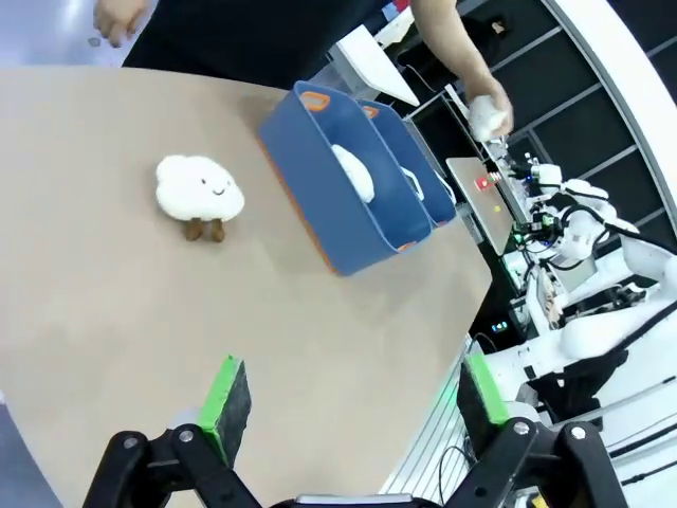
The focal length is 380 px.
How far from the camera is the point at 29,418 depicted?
0.603 feet

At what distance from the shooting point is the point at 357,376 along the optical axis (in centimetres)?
46.4

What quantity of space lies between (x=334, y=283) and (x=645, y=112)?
4.403 meters

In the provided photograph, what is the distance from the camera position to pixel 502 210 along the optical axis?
8.556 ft

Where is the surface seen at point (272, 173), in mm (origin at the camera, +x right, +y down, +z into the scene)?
(-91, -120, 519)

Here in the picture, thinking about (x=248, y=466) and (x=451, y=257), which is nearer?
(x=248, y=466)

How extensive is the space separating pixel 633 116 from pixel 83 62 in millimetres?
4728

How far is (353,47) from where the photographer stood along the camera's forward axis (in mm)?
1277

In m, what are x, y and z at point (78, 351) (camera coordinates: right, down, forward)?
(-0.194, 0.069, 0.236)

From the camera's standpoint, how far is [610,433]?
2.994m

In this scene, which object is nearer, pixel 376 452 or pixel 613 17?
pixel 376 452

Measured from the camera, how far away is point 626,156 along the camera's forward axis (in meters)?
3.347

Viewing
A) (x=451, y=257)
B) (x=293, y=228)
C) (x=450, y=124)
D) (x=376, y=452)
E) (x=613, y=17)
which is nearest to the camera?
(x=376, y=452)

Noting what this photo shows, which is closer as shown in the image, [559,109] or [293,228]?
[293,228]

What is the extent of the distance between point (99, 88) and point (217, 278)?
260mm

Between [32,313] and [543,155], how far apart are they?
187.05 inches

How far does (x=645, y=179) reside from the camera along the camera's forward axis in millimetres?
3264

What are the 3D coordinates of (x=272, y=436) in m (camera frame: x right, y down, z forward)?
(-0.062, 0.168, 0.335)

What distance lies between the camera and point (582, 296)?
134.96 inches

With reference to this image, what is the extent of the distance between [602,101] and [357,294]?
446.5 cm

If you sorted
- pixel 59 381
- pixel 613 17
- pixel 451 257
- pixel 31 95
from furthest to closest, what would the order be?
pixel 613 17, pixel 451 257, pixel 31 95, pixel 59 381

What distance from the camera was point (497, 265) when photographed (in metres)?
1.921

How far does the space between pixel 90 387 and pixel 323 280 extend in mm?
319
